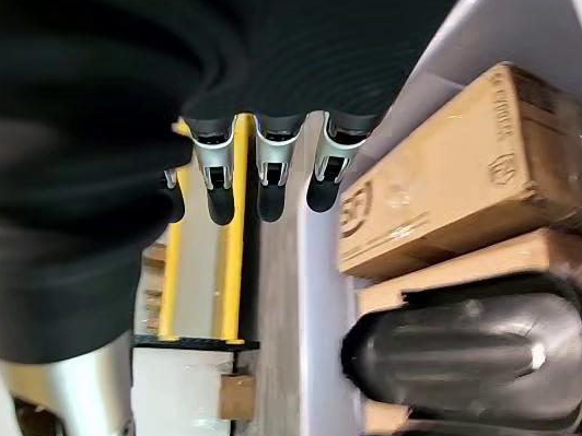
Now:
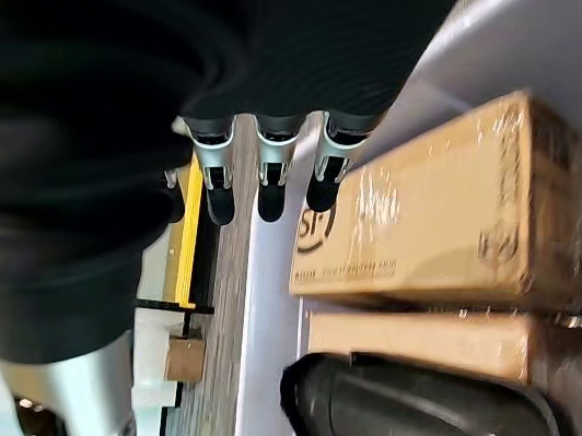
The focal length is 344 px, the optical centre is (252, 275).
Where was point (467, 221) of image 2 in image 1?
[477, 162]
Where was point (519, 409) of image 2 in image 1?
[546, 299]
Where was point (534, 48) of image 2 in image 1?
[500, 28]
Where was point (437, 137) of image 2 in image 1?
[444, 112]
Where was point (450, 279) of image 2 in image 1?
[471, 209]
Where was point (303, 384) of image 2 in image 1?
[360, 349]
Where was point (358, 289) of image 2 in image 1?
[400, 243]
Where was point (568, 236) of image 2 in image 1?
[562, 159]
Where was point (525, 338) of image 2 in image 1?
[543, 242]
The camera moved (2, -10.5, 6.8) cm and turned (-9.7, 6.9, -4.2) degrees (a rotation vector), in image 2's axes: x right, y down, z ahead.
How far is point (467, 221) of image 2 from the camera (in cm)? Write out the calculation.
In image 1: (477, 162)
Lens distortion: small
With the camera's turn undone = (477, 162) rotated by (9.7, -6.9, 4.2) degrees = (444, 120)
Disparity in y = 120 - 221 = -101 px
Pixels from centre = 120 - 275 = -155 px
Depth = (focal length * move down - pixels from centre * move ahead) / disparity = (344 * (-10.5) - (-155) * 6.8) / (-101) = (-3612 - (-1054)) / (-101) = -2558 / (-101) = 25.3 cm
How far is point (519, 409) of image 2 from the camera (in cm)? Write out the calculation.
In image 1: (546, 299)
Lens distortion: small
With the camera's turn undone = (546, 299) rotated by (9.7, -6.9, 4.2) degrees = (480, 259)
Disparity in y = 259 - 409 = -150 px
Pixels from centre = 259 - 275 = -16 px
Depth = (focal length * move down - pixels from centre * move ahead) / disparity = (344 * (-10.5) - (-16) * 6.8) / (-150) = (-3612 - (-108.8)) / (-150) = -3503.2 / (-150) = 23.4 cm
